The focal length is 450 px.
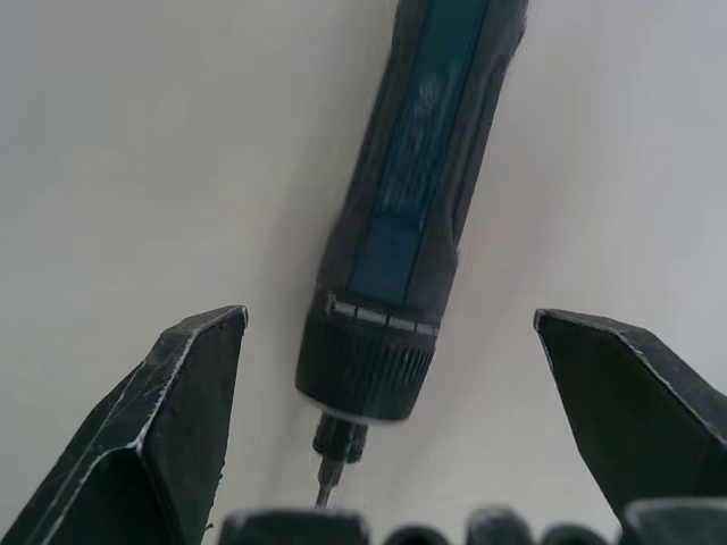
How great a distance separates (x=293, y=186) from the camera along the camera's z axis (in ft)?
0.461

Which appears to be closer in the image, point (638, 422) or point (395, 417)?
point (638, 422)

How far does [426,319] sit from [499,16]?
0.088 meters

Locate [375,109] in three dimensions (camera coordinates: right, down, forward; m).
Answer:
(0.002, -0.046, 0.130)

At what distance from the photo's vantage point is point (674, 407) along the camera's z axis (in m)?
0.062

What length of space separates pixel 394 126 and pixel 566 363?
0.074m

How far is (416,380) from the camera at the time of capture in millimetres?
127

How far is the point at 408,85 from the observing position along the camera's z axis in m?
0.123

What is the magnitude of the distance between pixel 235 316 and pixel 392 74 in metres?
0.081

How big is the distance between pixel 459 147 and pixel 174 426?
99mm

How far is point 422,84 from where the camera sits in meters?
0.122

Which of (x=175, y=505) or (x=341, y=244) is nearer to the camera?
(x=175, y=505)

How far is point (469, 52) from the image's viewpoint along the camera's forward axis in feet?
0.405

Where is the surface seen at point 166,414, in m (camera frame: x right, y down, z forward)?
(-0.029, 0.021, 0.062)

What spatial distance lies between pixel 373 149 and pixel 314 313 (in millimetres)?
49

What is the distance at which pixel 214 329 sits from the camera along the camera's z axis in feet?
0.268

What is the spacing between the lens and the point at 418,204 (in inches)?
4.80

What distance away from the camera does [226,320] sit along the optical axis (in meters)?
0.090

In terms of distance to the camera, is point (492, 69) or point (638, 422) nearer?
point (638, 422)

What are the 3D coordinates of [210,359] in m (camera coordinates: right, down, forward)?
(-0.028, 0.016, 0.080)
